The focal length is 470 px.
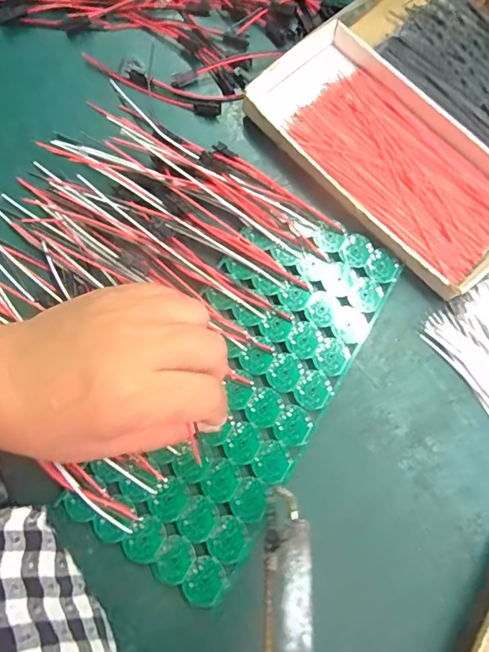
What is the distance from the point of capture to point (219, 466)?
0.267m

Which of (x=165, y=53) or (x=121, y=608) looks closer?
(x=121, y=608)

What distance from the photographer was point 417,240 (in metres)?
0.287

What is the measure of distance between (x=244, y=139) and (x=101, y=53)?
0.396ft

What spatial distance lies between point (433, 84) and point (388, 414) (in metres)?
0.223

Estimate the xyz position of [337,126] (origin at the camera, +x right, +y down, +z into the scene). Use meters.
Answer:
(0.061, -0.130, 0.295)

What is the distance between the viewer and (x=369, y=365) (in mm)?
286

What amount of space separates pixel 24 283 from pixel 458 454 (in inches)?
10.67

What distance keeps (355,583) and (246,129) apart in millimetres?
283

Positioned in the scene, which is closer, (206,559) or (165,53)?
(206,559)

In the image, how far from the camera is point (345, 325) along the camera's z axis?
0.282 meters

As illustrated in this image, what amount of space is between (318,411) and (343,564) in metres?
0.084

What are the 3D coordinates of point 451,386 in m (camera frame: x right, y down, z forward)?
(0.125, 0.035, 0.287)

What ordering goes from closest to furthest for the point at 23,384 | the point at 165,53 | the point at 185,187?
the point at 23,384, the point at 185,187, the point at 165,53

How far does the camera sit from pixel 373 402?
11.11 inches

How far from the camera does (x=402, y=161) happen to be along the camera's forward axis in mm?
296

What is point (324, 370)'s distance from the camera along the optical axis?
0.278 m

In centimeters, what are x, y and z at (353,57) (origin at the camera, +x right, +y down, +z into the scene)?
(7.7, -19.0, 31.4)

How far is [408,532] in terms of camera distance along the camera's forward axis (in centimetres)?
27.3

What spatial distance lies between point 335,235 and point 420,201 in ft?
0.194

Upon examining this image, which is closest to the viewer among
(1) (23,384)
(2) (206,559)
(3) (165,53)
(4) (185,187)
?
(1) (23,384)

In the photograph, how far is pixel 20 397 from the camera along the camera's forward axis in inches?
8.28

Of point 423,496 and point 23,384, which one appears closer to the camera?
point 23,384
